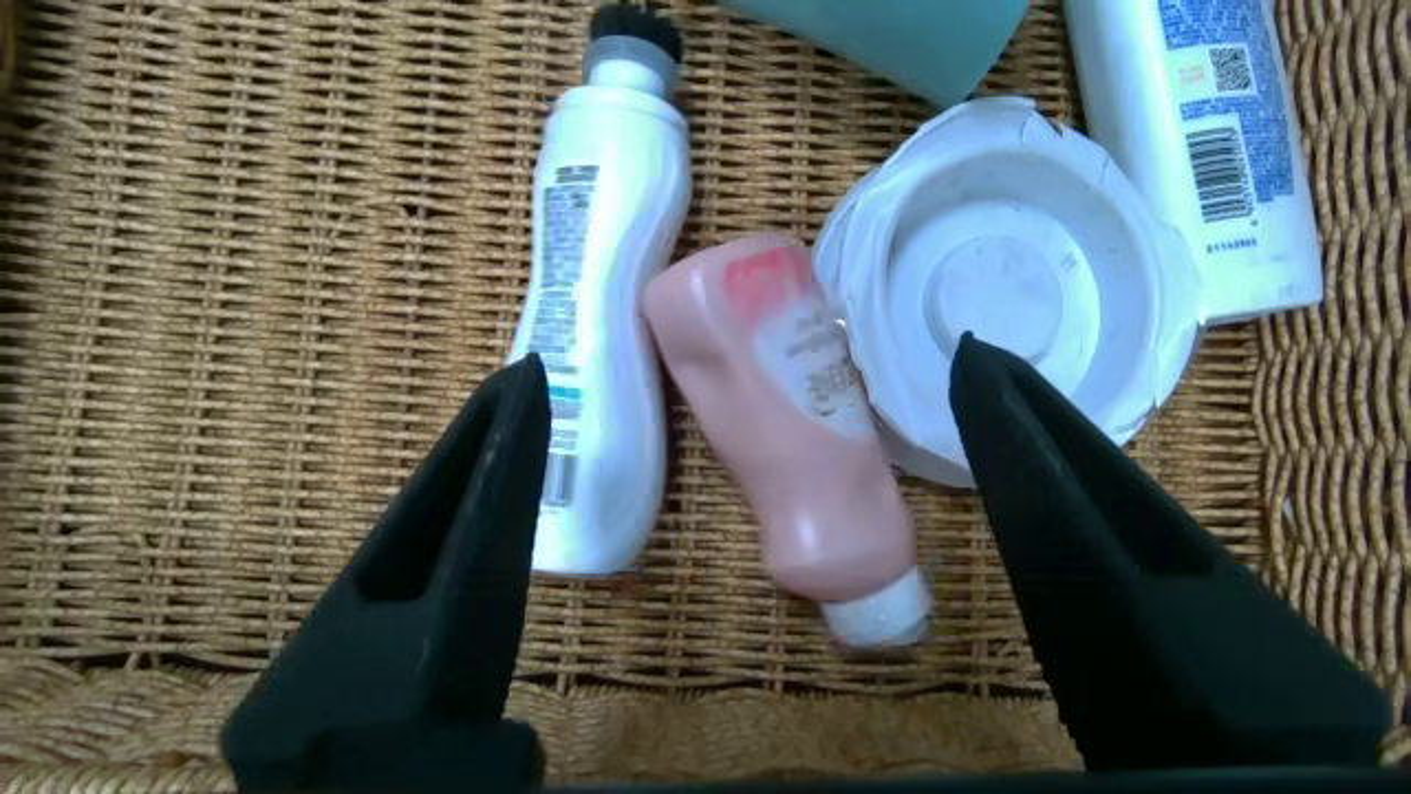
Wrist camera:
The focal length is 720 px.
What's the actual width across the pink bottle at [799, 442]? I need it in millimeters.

38 millimeters.

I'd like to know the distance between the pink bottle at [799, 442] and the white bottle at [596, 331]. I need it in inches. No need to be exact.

2 inches.

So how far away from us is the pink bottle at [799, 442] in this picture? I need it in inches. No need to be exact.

7 inches.

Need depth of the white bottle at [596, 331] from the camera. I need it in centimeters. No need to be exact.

18 centimeters.

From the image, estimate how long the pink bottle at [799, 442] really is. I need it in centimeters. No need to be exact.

11 centimeters.

